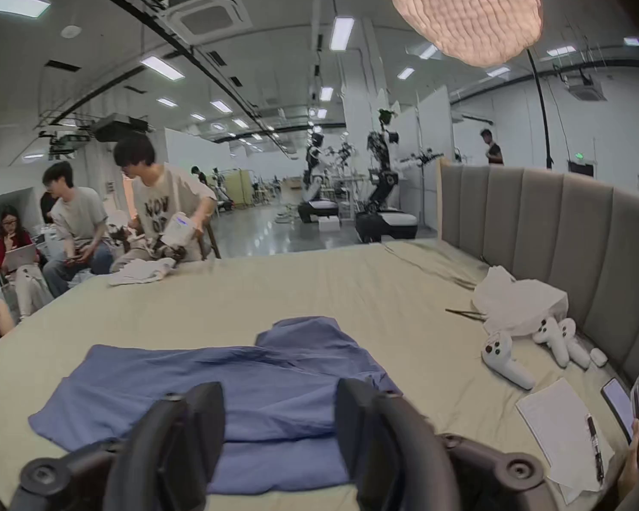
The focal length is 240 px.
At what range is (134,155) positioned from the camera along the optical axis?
945 mm

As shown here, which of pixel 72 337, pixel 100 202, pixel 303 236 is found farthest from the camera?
pixel 303 236

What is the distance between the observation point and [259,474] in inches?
8.31

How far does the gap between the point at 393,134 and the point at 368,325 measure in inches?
92.10

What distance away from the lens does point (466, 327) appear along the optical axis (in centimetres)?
47.5

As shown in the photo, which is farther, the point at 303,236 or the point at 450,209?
the point at 303,236

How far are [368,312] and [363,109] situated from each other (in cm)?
612.1

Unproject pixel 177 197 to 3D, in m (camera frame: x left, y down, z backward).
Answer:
(0.781, -0.345, -1.187)

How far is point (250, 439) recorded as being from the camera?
25.6 cm

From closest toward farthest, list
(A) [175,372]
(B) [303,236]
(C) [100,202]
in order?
(A) [175,372], (C) [100,202], (B) [303,236]

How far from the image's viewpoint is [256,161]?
6949 millimetres

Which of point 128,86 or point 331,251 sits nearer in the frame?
point 331,251

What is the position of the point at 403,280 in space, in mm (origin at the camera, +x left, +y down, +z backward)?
(-259, 72, -722)

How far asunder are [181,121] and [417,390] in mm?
8627

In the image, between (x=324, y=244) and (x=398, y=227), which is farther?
(x=324, y=244)

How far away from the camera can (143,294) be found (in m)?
0.729

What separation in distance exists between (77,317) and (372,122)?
635.3 centimetres

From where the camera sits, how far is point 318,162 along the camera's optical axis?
4.179 meters

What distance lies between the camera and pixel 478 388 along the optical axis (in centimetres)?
31.8

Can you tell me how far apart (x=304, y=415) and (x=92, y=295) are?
108.3 centimetres

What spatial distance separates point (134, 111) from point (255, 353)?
8.287 meters

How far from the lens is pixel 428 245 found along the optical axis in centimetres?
101.4

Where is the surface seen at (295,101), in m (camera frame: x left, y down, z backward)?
(0.579, -4.918, -6.788)
